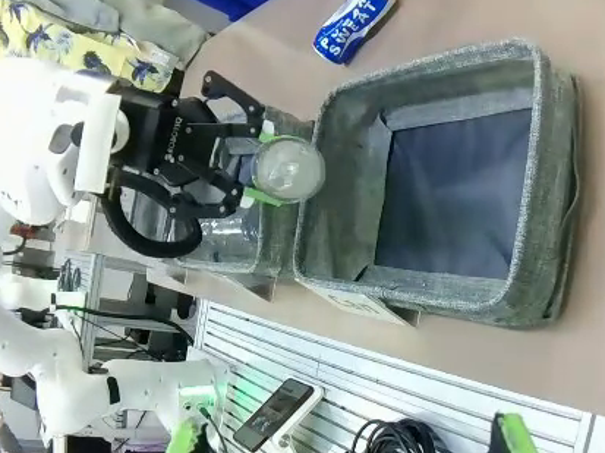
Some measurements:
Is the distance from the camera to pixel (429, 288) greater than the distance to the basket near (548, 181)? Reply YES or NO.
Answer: YES
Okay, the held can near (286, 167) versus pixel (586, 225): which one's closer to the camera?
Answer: pixel (586, 225)
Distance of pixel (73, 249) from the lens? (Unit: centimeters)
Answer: 257.6 centimeters
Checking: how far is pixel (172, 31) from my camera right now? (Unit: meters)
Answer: 1.255 meters
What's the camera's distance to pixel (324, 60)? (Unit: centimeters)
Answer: 77.9 centimeters
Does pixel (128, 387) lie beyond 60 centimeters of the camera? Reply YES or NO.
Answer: YES
